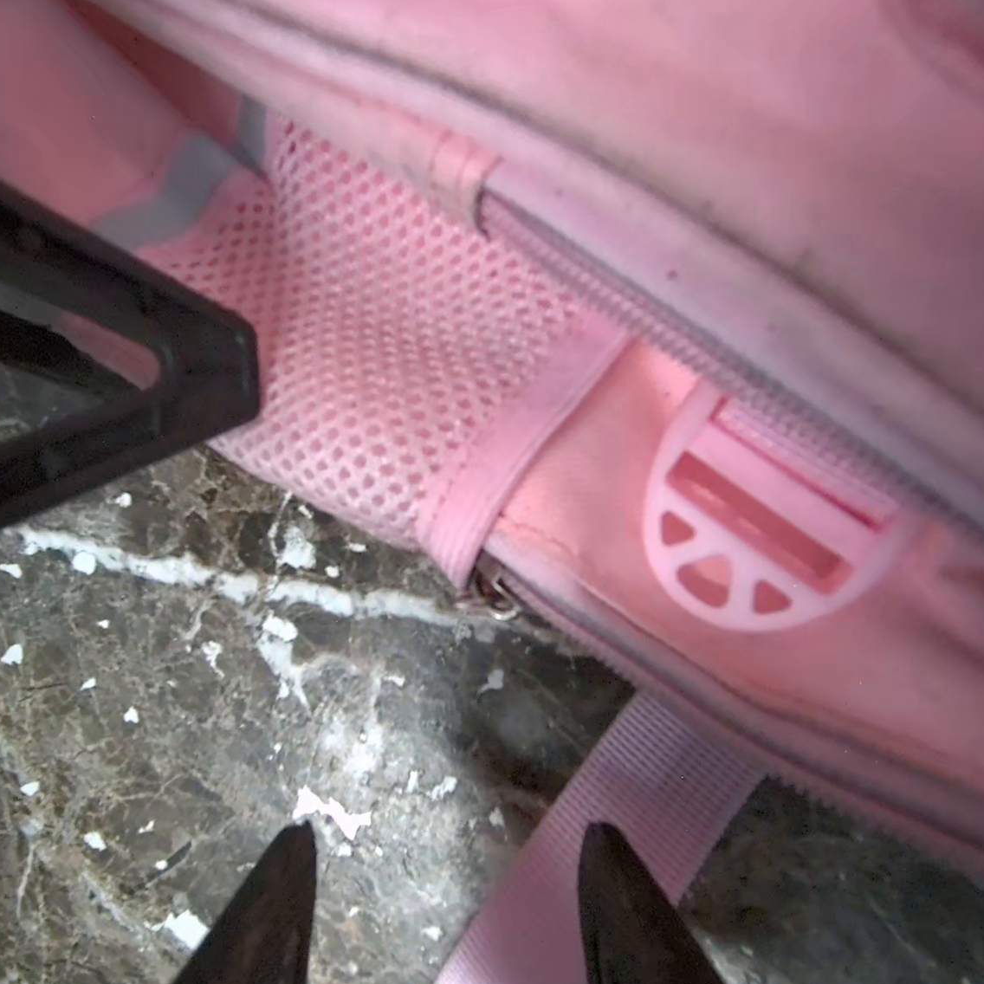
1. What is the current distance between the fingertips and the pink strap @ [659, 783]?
Around 4.7 cm
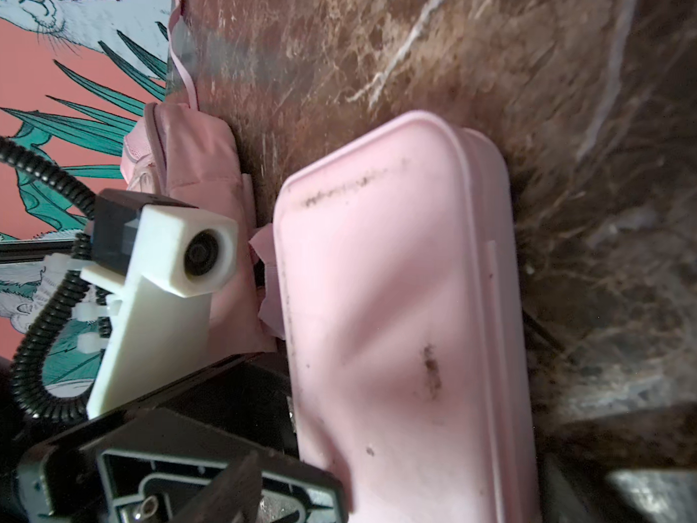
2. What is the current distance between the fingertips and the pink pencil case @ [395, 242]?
Around 6.0 cm
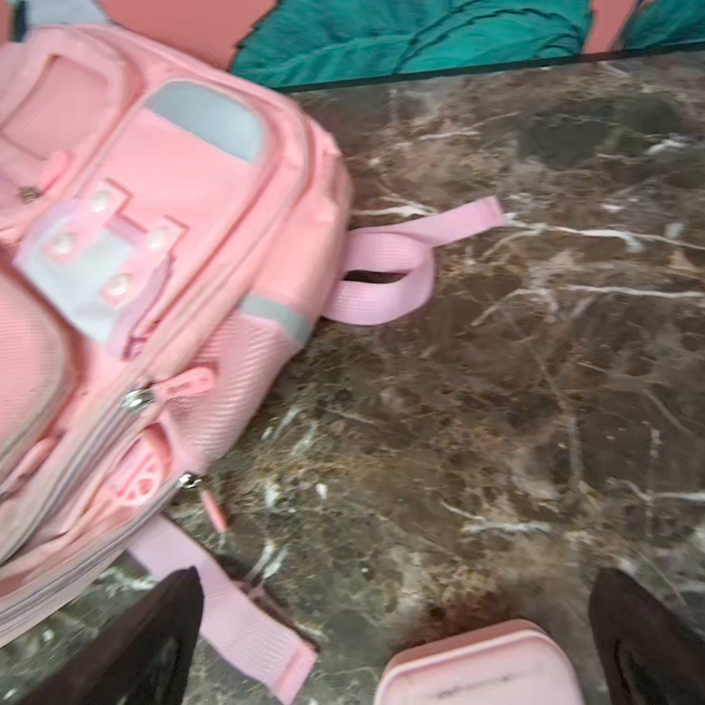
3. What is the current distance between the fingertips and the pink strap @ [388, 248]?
Around 20.7 cm
